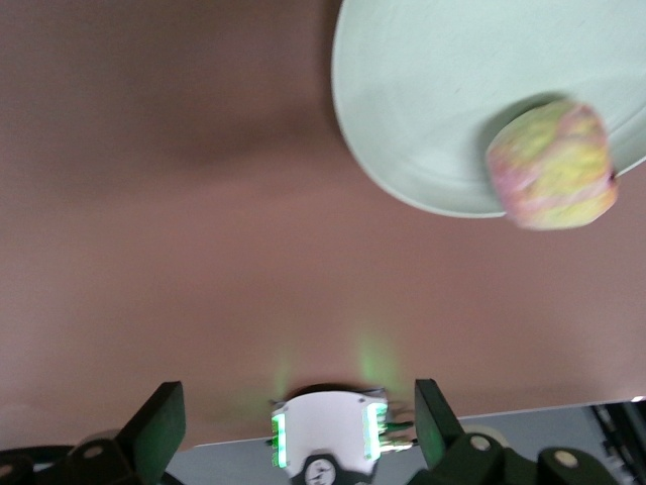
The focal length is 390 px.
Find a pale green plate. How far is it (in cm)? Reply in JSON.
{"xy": [424, 112], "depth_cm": 25.2}
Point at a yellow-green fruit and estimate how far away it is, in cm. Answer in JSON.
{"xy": [551, 163], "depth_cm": 21.7}
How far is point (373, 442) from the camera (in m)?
0.580
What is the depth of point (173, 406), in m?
0.139
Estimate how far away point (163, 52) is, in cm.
22.0
